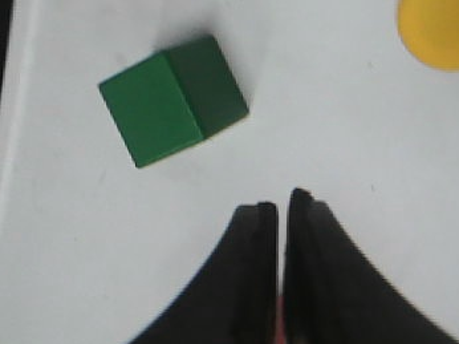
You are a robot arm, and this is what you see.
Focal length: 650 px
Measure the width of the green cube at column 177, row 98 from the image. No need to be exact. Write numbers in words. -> sixty-four millimetres
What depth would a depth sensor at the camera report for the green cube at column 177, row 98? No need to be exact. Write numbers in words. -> three hundred twelve millimetres
